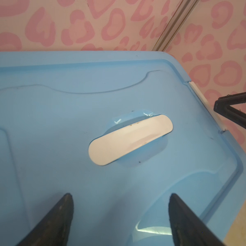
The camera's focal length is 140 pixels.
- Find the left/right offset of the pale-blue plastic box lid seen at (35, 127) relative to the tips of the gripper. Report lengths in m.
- 0.069 metres left
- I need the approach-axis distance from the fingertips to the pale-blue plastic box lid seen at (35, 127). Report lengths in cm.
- about 4.0 centimetres
